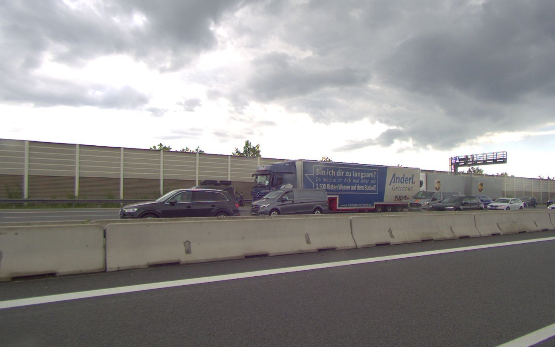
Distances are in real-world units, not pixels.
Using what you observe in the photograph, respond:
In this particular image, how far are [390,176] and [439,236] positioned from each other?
19.9m

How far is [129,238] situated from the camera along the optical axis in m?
6.06

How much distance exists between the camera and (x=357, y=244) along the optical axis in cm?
895

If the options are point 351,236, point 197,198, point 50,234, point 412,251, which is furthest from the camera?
point 197,198

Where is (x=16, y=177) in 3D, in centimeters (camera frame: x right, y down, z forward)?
(-2328, 36, 2907)

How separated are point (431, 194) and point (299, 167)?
11.1 m

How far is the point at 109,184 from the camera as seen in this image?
1305 inches

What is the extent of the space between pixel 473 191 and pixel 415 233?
132 feet

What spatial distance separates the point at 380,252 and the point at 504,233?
270 inches

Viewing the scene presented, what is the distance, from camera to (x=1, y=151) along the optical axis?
2876 cm

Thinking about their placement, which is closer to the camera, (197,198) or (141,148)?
(197,198)

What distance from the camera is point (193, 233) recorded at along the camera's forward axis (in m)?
6.74

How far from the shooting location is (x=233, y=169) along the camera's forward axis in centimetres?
4079

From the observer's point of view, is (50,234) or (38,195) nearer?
(50,234)

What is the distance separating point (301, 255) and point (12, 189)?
3053 cm

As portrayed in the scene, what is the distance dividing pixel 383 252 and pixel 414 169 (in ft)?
86.0

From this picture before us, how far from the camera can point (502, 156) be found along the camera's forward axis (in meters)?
54.1

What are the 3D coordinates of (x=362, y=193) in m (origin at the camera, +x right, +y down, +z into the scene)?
(7.13, 1.61, 28.39)

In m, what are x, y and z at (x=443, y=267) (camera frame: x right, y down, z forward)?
(3.28, 1.78, 6.70)

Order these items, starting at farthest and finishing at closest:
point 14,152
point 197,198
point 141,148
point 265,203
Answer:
point 141,148 → point 14,152 → point 265,203 → point 197,198

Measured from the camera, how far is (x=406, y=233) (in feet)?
33.4

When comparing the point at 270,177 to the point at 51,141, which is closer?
the point at 270,177

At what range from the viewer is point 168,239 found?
21.1 ft
